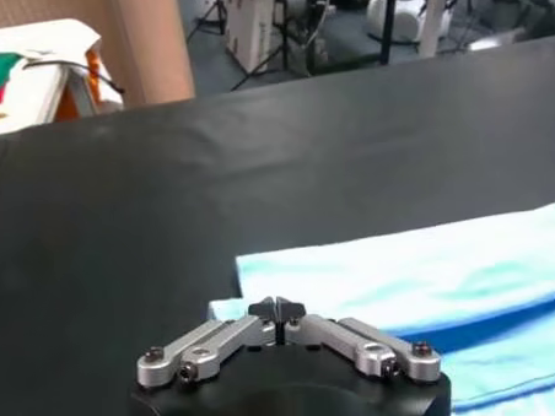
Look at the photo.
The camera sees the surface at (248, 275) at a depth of 29.7 cm.
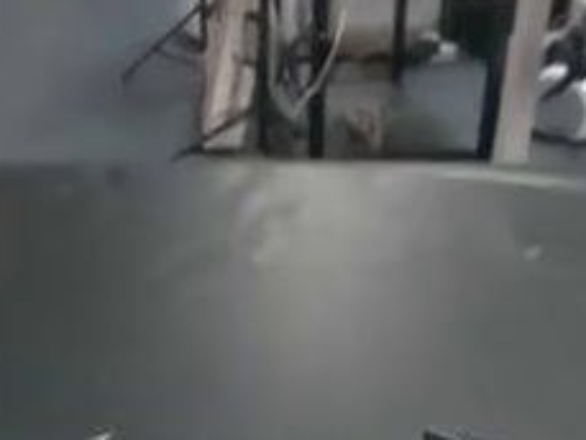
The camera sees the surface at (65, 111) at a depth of 304.0 cm.
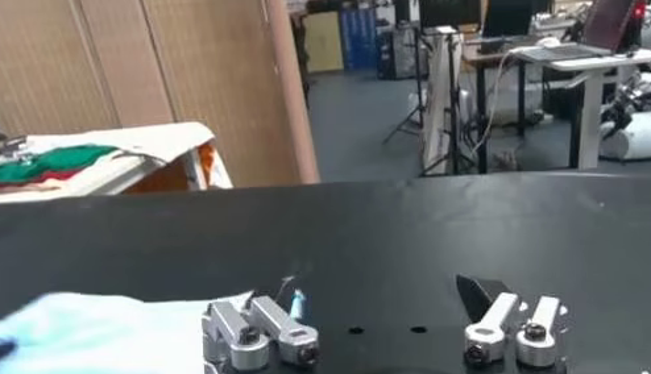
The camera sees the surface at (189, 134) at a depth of 131.3 cm.
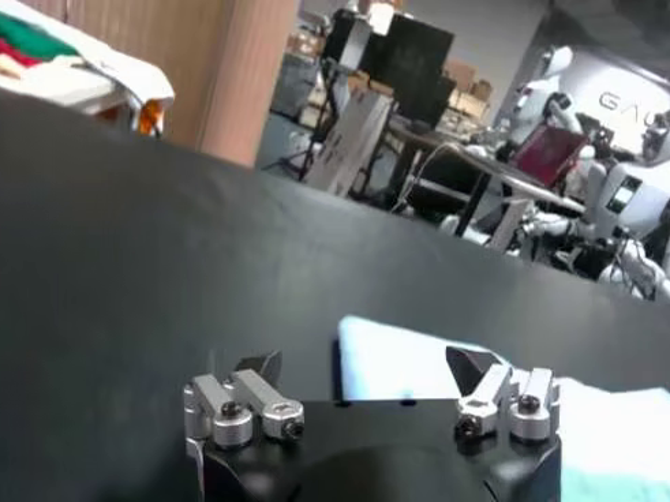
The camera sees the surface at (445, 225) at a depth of 324.1 cm.
